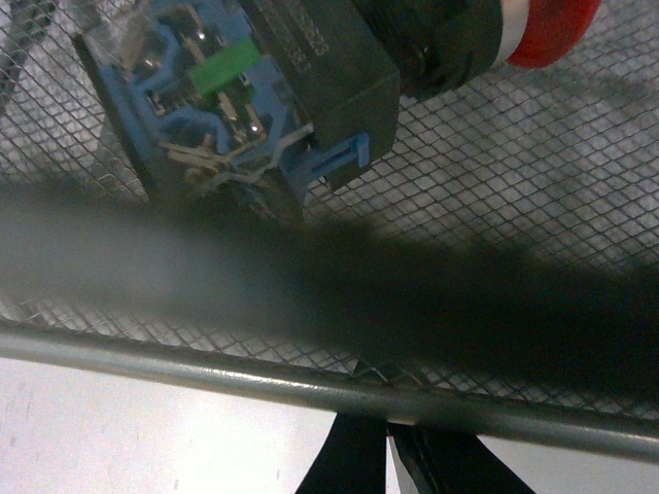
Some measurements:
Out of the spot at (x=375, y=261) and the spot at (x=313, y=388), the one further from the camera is the spot at (x=375, y=261).
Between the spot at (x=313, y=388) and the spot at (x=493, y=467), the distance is 3.2 cm.
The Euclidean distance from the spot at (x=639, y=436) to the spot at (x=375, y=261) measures 9.8 cm.
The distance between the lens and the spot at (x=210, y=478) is 14.0 cm.
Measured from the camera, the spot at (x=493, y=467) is 6.5 cm away.
